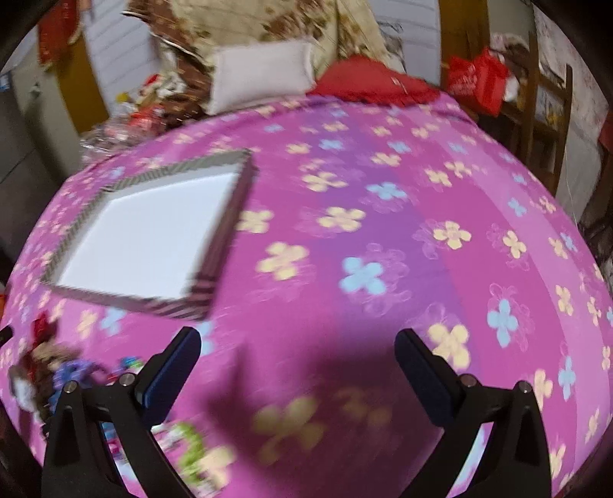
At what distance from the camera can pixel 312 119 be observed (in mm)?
436

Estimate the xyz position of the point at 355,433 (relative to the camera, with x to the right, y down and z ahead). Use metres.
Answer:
(0.037, 0.105, 0.113)

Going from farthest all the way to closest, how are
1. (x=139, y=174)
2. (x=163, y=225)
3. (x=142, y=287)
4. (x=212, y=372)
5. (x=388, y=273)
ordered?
(x=139, y=174) → (x=163, y=225) → (x=142, y=287) → (x=388, y=273) → (x=212, y=372)

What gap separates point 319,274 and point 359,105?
0.518 meters

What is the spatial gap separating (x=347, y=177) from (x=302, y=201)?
71 mm

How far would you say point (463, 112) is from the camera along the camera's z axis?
42.2 centimetres

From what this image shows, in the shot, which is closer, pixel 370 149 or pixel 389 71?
pixel 370 149

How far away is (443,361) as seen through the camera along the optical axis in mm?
71

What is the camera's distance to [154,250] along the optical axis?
23.8cm

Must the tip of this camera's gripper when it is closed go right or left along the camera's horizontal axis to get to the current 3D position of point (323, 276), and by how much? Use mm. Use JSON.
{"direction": "right", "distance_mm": 21}

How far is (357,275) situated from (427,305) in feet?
0.206

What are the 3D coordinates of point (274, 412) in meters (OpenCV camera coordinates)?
(-0.014, 0.097, 0.128)

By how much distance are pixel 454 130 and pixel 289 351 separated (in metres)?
0.549

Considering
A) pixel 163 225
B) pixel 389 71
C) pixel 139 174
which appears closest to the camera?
pixel 163 225

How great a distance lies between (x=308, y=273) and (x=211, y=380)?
114mm

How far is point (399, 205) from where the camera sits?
0.756 ft

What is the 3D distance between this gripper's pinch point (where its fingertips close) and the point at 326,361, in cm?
4.0

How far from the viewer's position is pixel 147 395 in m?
0.057

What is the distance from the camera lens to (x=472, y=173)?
26.3 cm

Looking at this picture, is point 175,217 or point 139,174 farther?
point 139,174

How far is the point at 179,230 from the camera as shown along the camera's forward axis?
0.253 metres

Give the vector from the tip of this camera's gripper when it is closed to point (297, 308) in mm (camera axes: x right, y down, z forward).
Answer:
(0, -1, 45)

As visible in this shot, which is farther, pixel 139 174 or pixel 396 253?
pixel 139 174

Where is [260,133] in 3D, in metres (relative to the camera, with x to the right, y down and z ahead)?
(-0.069, -0.255, 0.413)

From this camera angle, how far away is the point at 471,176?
10.13 inches

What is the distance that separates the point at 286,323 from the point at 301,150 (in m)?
0.276

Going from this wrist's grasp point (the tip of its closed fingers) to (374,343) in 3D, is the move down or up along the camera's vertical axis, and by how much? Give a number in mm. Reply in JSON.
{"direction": "down", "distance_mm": 19}
